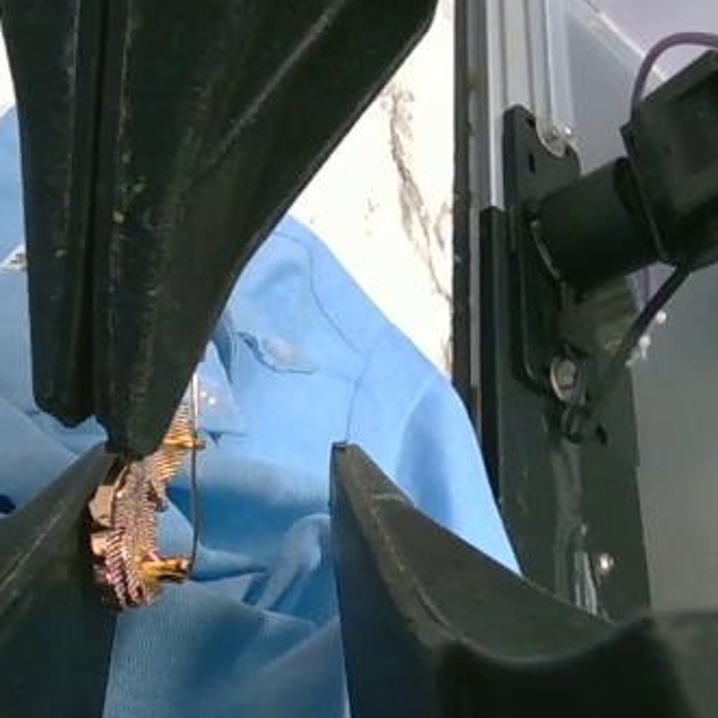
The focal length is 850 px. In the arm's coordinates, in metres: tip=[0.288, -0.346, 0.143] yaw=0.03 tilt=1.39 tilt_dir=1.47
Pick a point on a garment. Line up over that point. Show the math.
Garment: at (226, 671)
Where the gripper would land: (156, 496)
Error right in the picture ≈ 0.005 m
Error up in the picture ≈ -0.034 m
Picture right, in the arm's axes = (cos(yaw), sin(yaw)) = (cos(0.03), sin(0.03)) = (1.000, 0.030)
Picture up, in the arm's axes = (-sin(yaw), cos(yaw)) = (-0.030, 1.000)
Move = error right × picture right + error up × picture up = 0.005 × (1.000, 0.030) + (-0.034) × (-0.030, 1.000) = (0.006, -0.034) m
New position = tip + move = (0.288, -0.346) + (0.006, -0.034) = (0.294, -0.380) m
Length of the move = √(0.006² + (-0.034)²) = 0.035 m
Lined up already (within 0.02 m)? 0.035 ≥ 0.02, so no
